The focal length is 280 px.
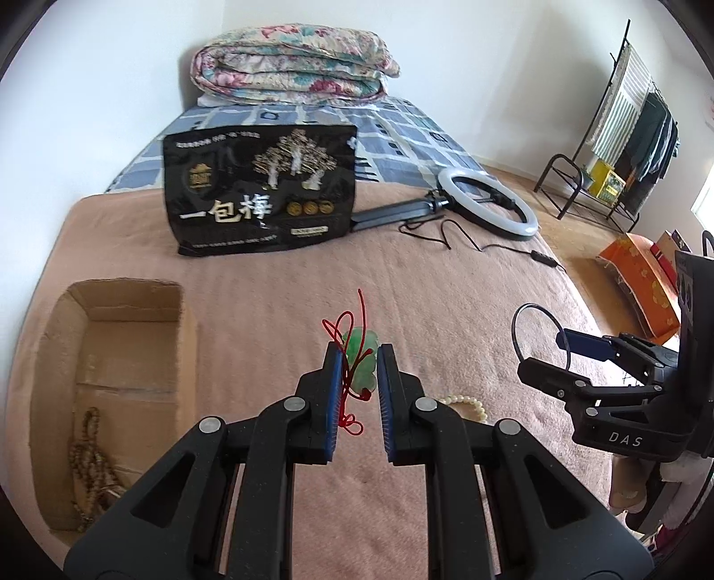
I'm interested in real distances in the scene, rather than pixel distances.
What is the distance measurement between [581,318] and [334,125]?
0.509 m

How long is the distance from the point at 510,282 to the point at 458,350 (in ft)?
0.593

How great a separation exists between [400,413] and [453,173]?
2.015 feet

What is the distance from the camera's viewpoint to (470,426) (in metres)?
0.069

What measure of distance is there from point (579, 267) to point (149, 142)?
1913 mm

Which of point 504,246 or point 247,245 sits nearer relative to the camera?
point 247,245

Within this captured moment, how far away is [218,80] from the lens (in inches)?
25.76

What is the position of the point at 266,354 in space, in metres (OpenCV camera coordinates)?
(-0.088, 0.071, 0.250)

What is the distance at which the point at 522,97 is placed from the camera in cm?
127.6

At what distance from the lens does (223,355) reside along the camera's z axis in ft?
0.779

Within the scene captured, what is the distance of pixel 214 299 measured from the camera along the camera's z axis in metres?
0.274

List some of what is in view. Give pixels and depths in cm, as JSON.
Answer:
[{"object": "green pendant", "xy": [363, 362], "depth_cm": 11.6}]

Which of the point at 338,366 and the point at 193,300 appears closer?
the point at 338,366

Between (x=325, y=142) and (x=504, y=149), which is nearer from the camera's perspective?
(x=325, y=142)

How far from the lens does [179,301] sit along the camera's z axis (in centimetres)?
21.8

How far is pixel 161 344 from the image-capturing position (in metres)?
0.220

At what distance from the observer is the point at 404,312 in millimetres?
316

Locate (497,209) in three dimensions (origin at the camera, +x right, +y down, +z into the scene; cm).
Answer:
(30.7, -15.7, 53.6)
